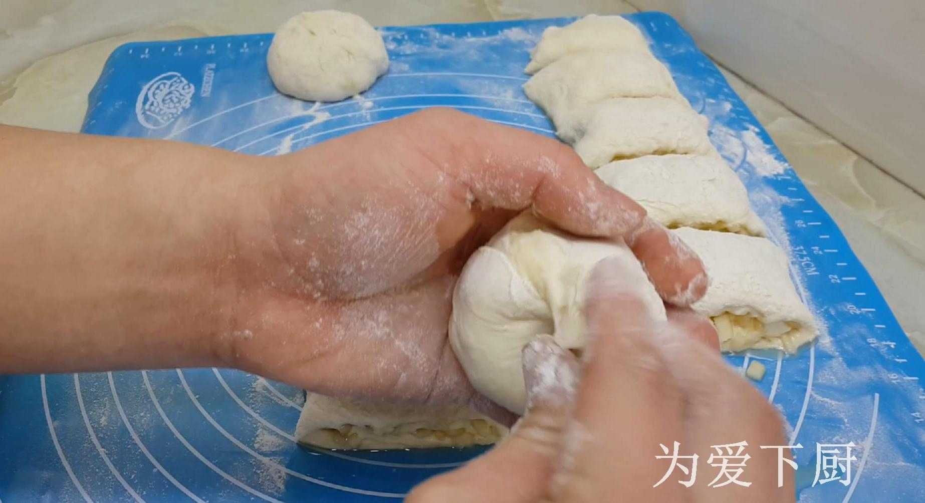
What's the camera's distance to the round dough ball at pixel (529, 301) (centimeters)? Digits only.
26.6
